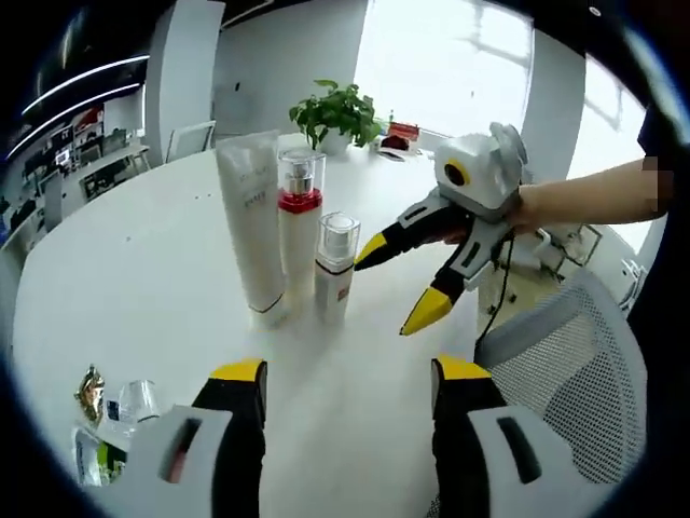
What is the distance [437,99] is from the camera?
1751 mm

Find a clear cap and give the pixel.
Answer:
[340,235]

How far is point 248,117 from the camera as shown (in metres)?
2.485

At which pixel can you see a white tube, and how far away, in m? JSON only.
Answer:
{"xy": [250, 215], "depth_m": 0.147}

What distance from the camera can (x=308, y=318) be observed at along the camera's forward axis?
247 millimetres

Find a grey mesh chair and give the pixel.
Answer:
[571,378]

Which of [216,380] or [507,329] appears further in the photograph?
[507,329]

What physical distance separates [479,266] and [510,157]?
0.095 metres

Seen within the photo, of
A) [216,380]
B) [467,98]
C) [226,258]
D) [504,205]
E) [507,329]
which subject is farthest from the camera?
[467,98]

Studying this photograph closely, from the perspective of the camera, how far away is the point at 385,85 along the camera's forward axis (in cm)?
185.6

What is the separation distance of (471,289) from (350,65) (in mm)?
2648

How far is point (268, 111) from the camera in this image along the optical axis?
2.367 meters

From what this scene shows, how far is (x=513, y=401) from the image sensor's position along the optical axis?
0.517 ft

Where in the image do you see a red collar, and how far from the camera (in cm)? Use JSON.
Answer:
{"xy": [300, 202], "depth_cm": 18.8}

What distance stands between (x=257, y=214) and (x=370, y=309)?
17.7 centimetres

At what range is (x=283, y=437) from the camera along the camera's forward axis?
0.140 meters

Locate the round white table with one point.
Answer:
(140, 270)

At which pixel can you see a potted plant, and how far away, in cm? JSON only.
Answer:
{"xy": [337, 111], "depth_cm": 75.6}

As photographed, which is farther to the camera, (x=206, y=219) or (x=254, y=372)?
(x=206, y=219)

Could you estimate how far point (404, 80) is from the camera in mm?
1749

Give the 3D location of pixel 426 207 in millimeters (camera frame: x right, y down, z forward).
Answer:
(80, -53, 226)

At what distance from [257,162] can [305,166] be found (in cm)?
4.9

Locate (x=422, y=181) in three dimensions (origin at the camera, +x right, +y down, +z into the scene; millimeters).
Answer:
(261, -278, 772)
